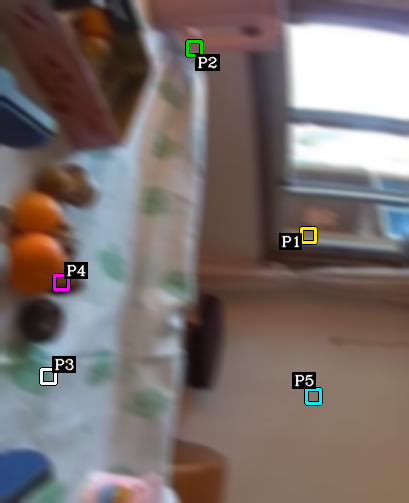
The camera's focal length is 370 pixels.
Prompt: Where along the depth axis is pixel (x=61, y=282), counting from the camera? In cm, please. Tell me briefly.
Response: 28.2 cm.

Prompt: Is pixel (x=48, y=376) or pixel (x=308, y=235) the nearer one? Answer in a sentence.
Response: Pretty sure it's pixel (x=48, y=376).

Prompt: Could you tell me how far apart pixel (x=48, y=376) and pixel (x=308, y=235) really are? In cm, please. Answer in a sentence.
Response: The distance is about 233.7 cm.

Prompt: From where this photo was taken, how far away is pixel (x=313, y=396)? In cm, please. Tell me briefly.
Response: About 234.4 cm.

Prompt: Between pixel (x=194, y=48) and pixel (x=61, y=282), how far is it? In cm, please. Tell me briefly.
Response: 45.4 cm

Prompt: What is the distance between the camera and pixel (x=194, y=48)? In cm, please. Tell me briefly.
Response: Estimated at 53.6 cm.

